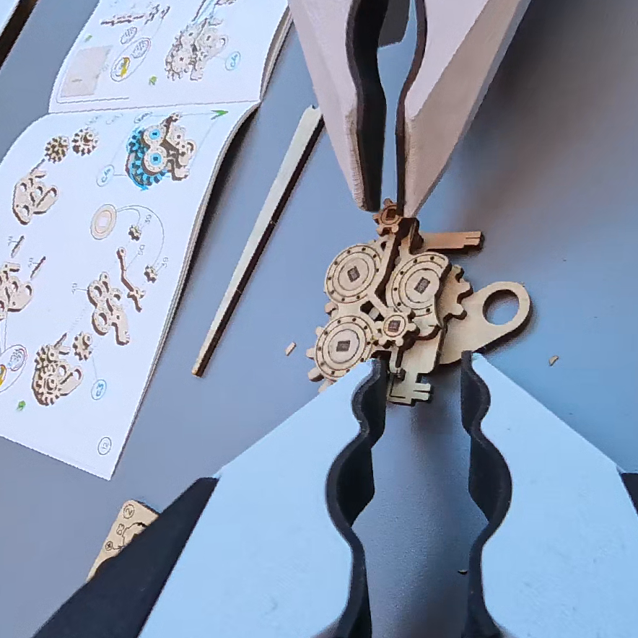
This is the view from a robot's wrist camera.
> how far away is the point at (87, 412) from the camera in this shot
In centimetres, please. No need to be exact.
23 cm
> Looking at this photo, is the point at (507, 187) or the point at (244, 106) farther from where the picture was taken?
The point at (244, 106)
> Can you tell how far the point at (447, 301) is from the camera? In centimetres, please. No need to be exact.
16 cm
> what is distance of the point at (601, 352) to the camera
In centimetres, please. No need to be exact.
13 cm
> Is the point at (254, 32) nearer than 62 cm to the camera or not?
Yes
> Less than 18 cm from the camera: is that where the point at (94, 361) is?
No
